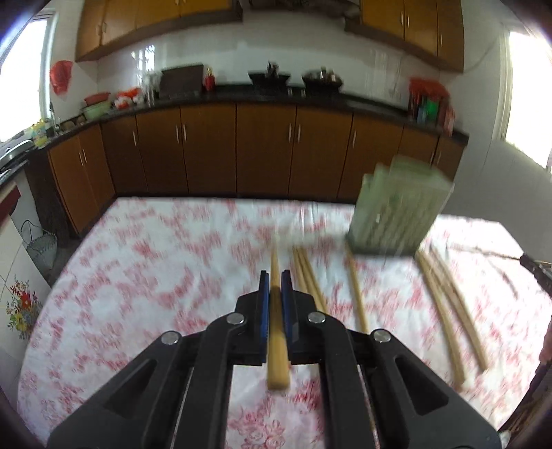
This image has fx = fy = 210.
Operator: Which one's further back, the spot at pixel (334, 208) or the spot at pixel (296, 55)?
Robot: The spot at pixel (296, 55)
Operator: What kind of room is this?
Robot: a kitchen
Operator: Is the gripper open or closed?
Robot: nearly closed
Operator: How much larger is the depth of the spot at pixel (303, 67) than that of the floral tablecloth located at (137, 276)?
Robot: 3.9 feet
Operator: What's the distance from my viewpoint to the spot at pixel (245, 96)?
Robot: 3.8 feet
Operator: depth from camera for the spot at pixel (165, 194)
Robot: 5.0 feet
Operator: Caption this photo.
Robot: A robot gripper reaches over a floral-covered table with wooden sticks and a pale green ridged container.
